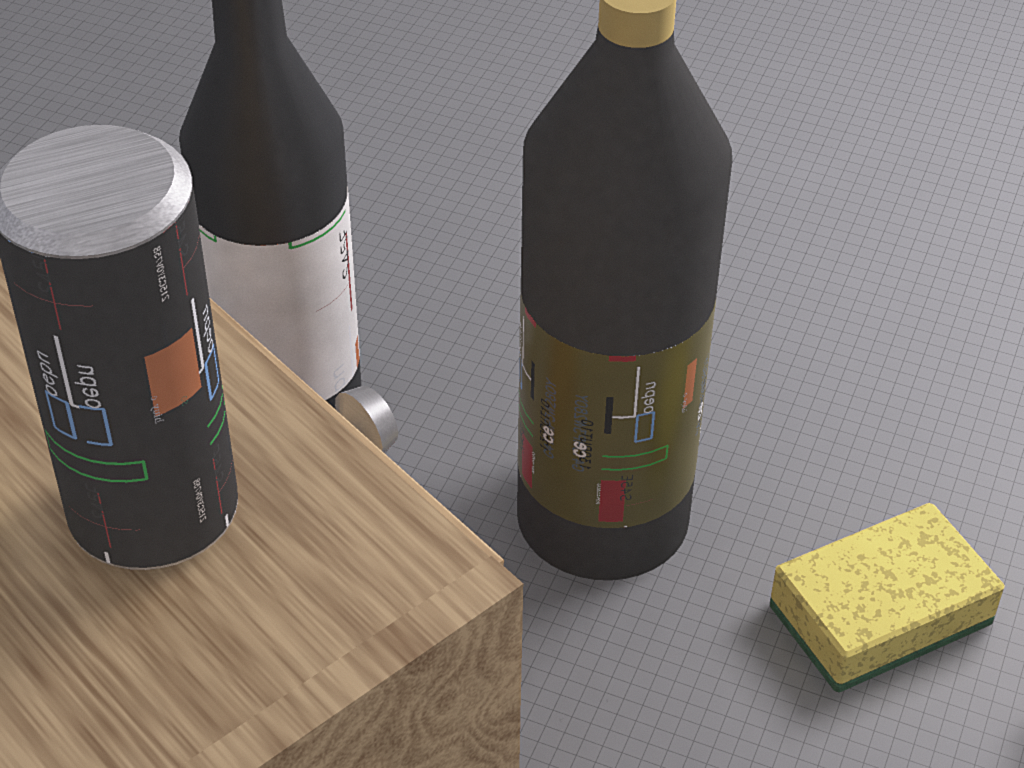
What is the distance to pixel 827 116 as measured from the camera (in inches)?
46.12

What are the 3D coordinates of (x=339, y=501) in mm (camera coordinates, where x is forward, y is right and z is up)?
(580, -54, -37)

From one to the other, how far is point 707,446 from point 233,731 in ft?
1.609

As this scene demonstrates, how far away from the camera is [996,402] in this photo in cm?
99.4

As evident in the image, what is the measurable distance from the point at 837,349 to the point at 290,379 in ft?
1.570

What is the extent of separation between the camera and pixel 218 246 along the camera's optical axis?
0.860m

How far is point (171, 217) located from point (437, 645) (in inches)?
6.00

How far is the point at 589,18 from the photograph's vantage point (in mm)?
1246

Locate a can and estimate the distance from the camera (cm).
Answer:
(120, 341), 48.8 cm

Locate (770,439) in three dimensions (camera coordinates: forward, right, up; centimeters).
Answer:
(97.3, 13.7, -2.9)

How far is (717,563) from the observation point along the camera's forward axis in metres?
0.914

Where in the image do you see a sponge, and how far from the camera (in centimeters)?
[884, 596], 86.2 centimeters

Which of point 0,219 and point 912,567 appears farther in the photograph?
point 912,567

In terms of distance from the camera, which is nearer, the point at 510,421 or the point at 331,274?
the point at 331,274

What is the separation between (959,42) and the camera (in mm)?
1230

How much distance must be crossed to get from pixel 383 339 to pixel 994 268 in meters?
0.358

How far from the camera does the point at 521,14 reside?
1248mm

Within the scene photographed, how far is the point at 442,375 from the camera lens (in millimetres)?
1005

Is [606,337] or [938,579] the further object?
[938,579]
